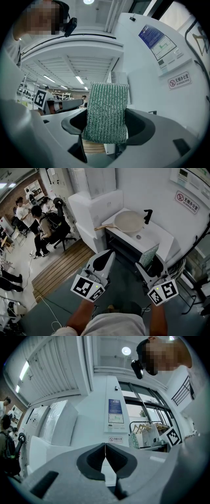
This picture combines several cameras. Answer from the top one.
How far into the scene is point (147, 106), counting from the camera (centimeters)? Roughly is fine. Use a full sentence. Along the camera's viewing axis, point (147, 106) is 52 cm out.
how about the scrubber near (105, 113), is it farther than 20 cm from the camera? no
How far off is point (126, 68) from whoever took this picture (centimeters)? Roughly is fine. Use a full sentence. Relative to the camera, point (126, 68) sits at a depth of 110 cm.
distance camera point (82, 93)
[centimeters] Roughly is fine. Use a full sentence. Relative to the camera, point (82, 93) sits at a depth of 542 cm.
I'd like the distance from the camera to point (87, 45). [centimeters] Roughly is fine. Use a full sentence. The distance from the camera to point (87, 45) comes out to 102 cm.
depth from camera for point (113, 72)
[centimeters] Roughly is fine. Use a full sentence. From where the picture was taken, point (113, 72) is about 98 cm away.
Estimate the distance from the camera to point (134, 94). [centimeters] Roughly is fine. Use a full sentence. The depth of point (134, 94) is 81 cm.
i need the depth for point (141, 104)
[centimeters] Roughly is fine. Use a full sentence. The distance from the camera to point (141, 104) comes out to 63 cm.
